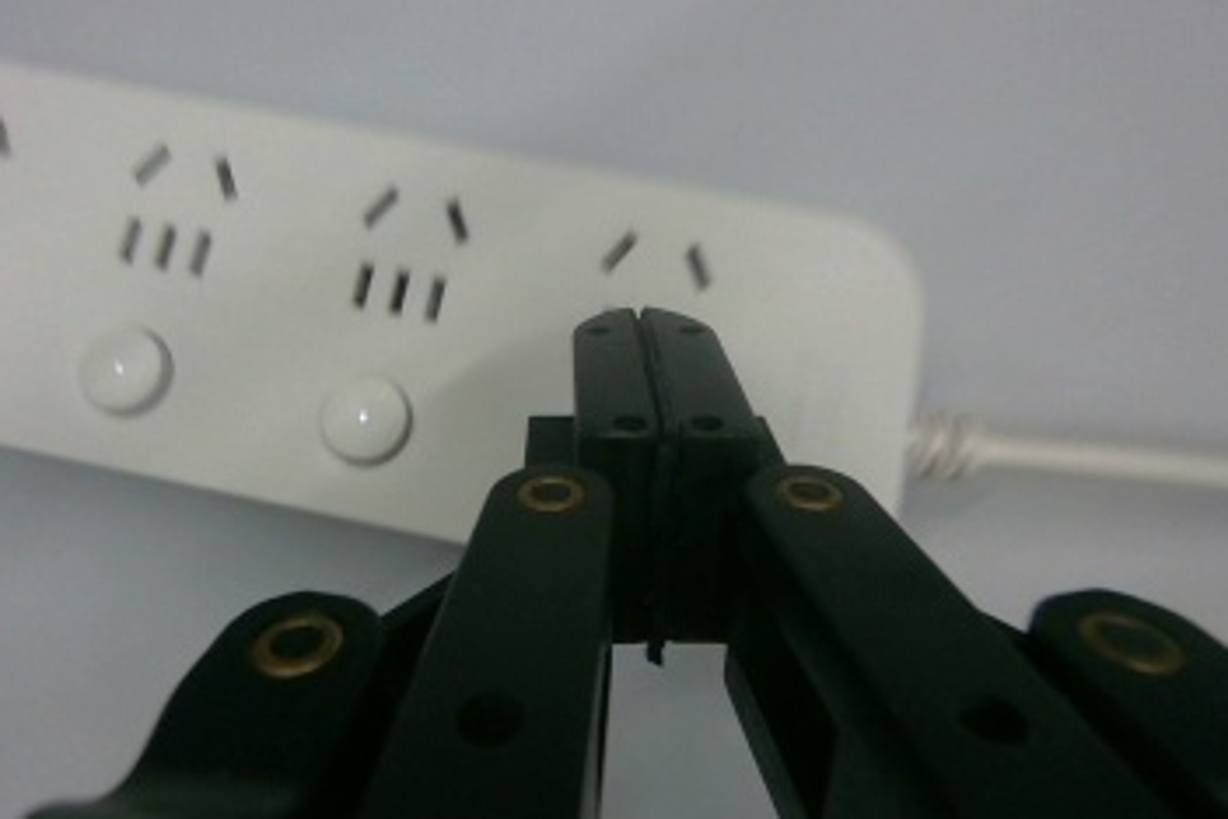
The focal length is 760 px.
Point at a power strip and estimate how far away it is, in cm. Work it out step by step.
Location: (222, 295)
Edges: (328, 513), (397, 138)
Size in pixels = √((397 - 328)² + (513 - 138)²) = 381 px
True size ≈ 6.7 cm
Distance from the camera = focal length × true size / size in pixels = 760 × 6.7 / 381 = 13.4 cm
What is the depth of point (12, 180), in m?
0.134
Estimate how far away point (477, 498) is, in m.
0.125
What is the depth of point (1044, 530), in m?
0.153
